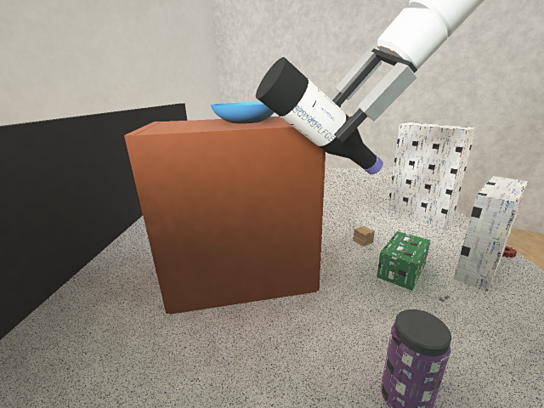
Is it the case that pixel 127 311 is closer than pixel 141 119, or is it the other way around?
pixel 127 311

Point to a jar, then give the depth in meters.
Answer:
[415, 359], 0.312 meters

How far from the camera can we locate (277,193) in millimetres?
480

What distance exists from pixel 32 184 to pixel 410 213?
1.008 m

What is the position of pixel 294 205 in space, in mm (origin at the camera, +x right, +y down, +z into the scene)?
(41, 2, 494)

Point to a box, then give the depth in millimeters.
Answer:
[403,259], 567 millimeters

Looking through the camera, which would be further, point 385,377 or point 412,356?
point 385,377

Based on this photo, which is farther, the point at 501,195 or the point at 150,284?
the point at 150,284

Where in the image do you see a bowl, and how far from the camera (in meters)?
[242,111], 0.470 meters

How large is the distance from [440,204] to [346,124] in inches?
24.08

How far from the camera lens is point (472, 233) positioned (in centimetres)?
55.4

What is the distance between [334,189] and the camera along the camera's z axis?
1173 mm

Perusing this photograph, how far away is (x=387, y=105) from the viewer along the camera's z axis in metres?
0.338

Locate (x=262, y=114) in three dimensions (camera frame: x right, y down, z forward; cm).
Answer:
(-1.7, -16.0, 48.7)

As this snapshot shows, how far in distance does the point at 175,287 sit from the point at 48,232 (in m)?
0.327

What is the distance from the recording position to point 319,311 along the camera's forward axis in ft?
1.741

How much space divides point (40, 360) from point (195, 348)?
25.4 centimetres

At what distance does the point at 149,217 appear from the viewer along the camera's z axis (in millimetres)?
454

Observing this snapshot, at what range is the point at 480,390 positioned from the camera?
1.263 feet

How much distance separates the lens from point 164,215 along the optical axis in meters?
0.458
